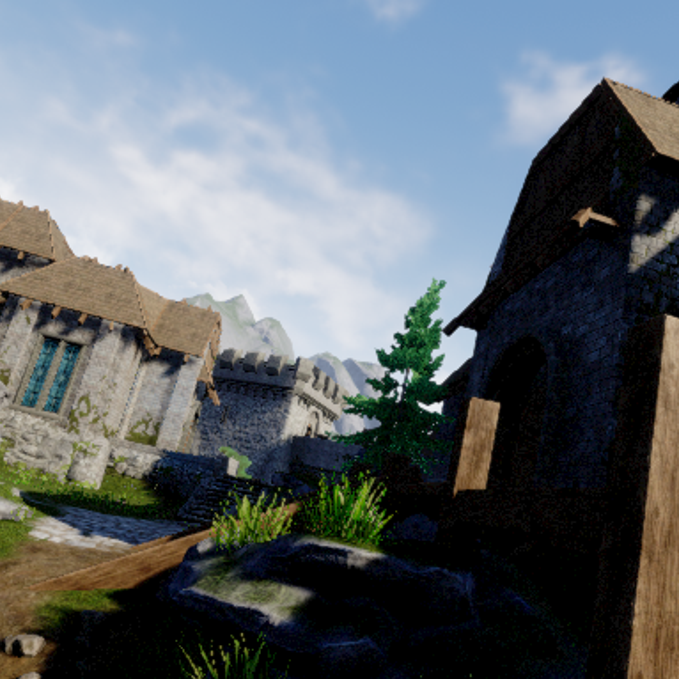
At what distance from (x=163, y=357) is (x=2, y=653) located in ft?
84.2

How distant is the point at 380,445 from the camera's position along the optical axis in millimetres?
22165

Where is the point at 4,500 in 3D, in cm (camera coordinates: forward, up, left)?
(1109, -319, 648)

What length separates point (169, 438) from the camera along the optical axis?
29.9 metres

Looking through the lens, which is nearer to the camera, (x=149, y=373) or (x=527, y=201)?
(x=527, y=201)

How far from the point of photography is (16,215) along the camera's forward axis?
108 feet

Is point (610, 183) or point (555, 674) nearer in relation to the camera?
point (555, 674)

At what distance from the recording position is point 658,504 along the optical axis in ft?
9.83

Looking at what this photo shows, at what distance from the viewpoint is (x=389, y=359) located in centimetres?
2340

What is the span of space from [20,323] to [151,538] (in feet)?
61.5

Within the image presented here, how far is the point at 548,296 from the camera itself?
37.2ft

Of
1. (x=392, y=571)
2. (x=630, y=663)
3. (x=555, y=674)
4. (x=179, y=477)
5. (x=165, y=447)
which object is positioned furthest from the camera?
(x=165, y=447)

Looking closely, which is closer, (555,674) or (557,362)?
(555,674)

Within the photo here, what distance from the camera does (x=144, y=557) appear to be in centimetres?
794

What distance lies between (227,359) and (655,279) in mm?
48248

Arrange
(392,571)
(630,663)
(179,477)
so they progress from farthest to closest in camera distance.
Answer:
(179,477) → (392,571) → (630,663)

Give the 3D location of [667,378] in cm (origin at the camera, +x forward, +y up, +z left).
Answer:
(321, -24, -191)

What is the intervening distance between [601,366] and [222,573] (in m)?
6.34

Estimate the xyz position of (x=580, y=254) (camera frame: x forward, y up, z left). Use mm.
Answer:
(10520, 1534, -4501)

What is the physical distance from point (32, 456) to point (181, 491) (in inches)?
270

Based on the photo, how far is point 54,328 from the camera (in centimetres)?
2781

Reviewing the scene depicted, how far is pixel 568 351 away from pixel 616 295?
1437mm

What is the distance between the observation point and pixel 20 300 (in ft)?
90.9
